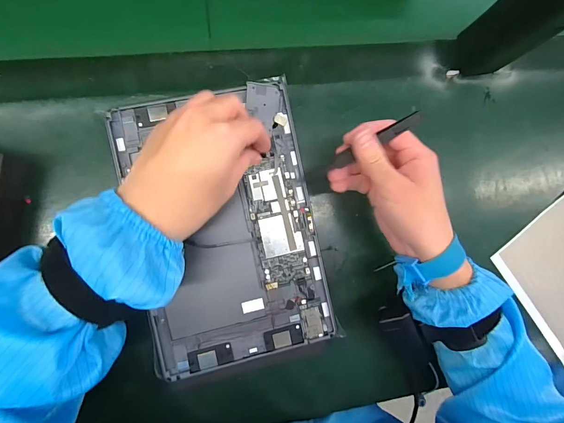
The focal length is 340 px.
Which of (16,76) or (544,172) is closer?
(16,76)

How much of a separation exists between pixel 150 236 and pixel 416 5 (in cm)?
38.6

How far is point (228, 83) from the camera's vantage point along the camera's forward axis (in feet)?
1.139

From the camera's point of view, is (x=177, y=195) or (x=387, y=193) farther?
(x=387, y=193)

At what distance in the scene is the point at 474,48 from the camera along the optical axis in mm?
347

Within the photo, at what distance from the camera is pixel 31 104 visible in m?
0.331

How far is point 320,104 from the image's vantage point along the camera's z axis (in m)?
0.362

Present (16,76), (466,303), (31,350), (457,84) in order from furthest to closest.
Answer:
1. (457,84)
2. (16,76)
3. (466,303)
4. (31,350)

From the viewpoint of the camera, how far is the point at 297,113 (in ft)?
1.169

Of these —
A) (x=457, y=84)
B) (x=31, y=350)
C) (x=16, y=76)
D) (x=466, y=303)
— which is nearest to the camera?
(x=31, y=350)

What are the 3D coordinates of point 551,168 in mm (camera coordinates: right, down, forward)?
(323, -52, 400)

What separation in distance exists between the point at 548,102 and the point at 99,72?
496mm

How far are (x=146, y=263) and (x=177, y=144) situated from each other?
7.7cm

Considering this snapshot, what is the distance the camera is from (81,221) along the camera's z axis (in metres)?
0.202

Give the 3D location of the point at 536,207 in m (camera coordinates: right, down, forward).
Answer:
(0.299, -0.005, 0.391)

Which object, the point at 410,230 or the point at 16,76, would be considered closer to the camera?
the point at 410,230

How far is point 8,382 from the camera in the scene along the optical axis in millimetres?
194

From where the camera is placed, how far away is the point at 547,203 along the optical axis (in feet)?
1.291

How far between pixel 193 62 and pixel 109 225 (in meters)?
0.215

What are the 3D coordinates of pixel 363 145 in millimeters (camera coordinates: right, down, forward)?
(65, -53, 269)

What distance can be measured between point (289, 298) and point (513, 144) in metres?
0.317

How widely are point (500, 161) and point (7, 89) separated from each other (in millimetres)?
523

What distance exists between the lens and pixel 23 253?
22.7 cm
